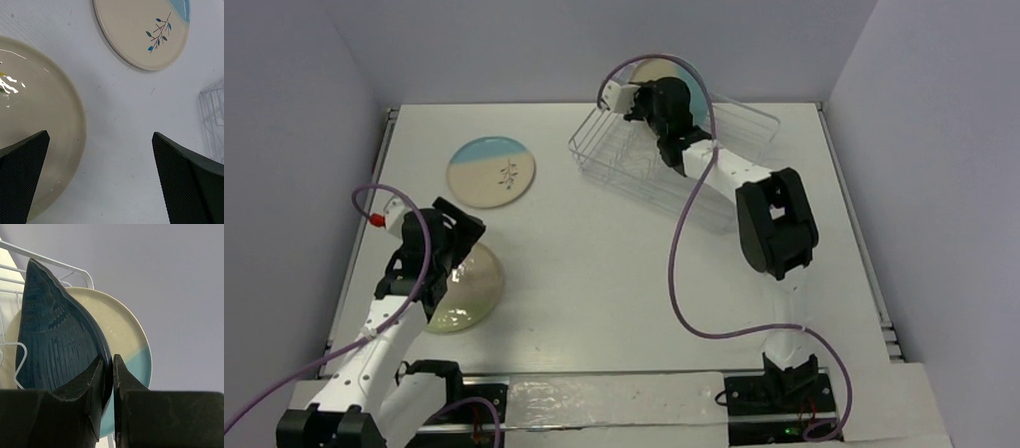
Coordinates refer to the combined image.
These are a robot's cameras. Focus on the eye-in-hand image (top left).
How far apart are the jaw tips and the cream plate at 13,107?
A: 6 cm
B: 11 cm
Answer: B
